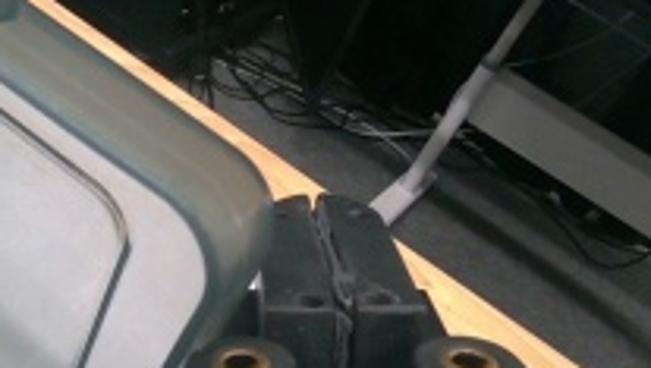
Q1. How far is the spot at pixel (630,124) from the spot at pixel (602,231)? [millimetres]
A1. 398 mm.

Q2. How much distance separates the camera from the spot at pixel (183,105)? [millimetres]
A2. 415 mm.

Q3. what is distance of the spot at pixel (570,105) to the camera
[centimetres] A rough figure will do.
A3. 167 cm.

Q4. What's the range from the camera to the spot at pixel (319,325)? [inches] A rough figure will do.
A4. 3 in.

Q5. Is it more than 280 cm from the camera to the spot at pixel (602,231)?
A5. No.

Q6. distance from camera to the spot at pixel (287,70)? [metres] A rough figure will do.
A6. 1.96 m.

